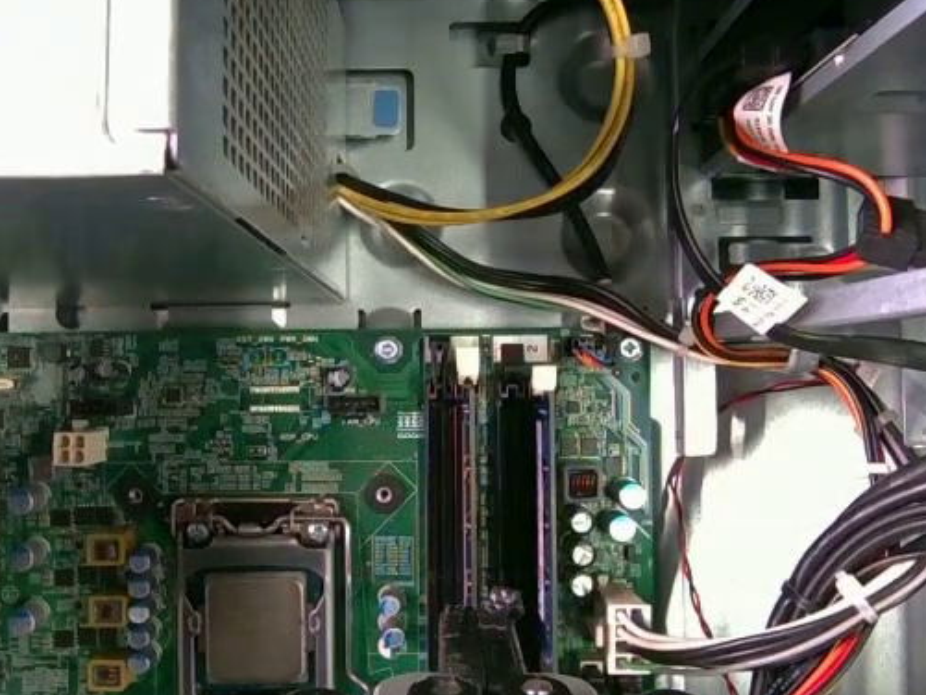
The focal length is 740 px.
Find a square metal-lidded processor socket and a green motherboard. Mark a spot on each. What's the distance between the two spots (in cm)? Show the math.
Square metal-lidded processor socket: pixel (255, 610), depth ≈ 21.3 cm
Green motherboard: pixel (128, 536), depth ≈ 21.6 cm
Gap in the image plane ≈ 4.4 cm
Depth gap = 21.6 - 21.3 = 0.3 cm
Distance = sqrt(gap in the image plane^2 + depth gap^2) = sqrt(4.4^2 + 0.3^2) = 4.4 cm
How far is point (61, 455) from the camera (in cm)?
21.1
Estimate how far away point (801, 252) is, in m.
0.225
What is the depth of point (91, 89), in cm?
8.1
